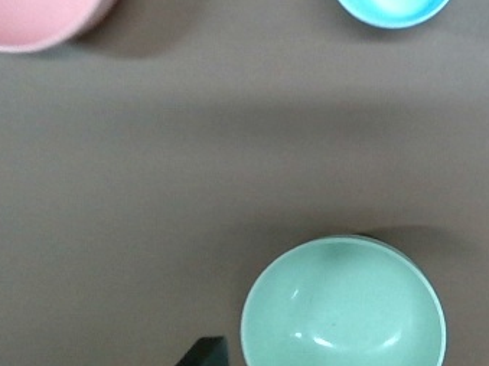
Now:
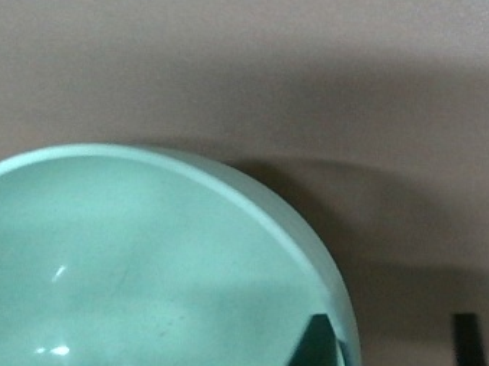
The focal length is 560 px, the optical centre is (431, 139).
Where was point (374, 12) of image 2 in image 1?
[418, 157]
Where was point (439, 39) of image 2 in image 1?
[450, 165]
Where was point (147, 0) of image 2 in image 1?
[310, 166]
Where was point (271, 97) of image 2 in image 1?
[375, 202]
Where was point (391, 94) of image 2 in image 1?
[432, 192]
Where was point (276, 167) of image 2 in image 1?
[382, 234]
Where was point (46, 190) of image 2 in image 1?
[287, 263]
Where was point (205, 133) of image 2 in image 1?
[345, 224]
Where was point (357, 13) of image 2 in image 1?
[410, 159]
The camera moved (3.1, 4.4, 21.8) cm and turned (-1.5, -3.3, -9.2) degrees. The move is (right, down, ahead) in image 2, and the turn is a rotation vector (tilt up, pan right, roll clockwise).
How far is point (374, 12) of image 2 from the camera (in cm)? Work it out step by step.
Match in image 1: (418, 157)
Lens distortion: small
With the camera's turn undone = (418, 157) rotated by (1.5, 3.3, 9.2) degrees = (449, 143)
Disparity in y = 143 - 12 = 131 px
Pixels from centre = 143 - 139 = 4 px
Depth = (focal length * move down - pixels from centre * move ahead) / disparity = (560 * 4.4 - 4 * 21.8) / 131 = (2464 - 87.2) / 131 = 2376.8 / 131 = 18.1 cm
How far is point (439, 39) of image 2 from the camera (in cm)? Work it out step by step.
Match in image 1: (450, 165)
Lens distortion: small
With the camera's turn undone = (450, 165) rotated by (1.5, 3.3, 9.2) degrees = (479, 156)
Disparity in y = 156 - 39 = 117 px
Pixels from centre = 156 - 139 = 17 px
Depth = (focal length * move down - pixels from centre * move ahead) / disparity = (560 * 4.4 - 17 * 21.8) / 117 = (2464 - 370.6) / 117 = 2093.4 / 117 = 17.9 cm
